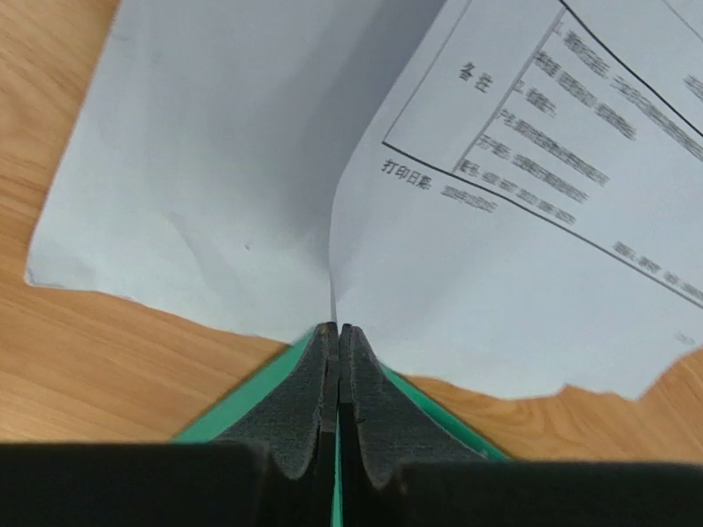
1. I'm trying to figure out if point (32, 436) or point (128, 133) is closer to the camera. Which?
point (128, 133)
2. Tell me the distance from the camera to the sheet at pixel (566, 115).
17.0 centimetres
3. What distance separates point (83, 325) from the camera?
16.4 centimetres
4. depth of point (364, 272)
18.4 centimetres
5. Checking: how far is point (301, 253) from my camera right now?
17.1 centimetres
6. the depth at point (537, 215)?
19.0 centimetres
7. If I'm looking through this camera, how far away is point (677, 154)?
19.1 centimetres
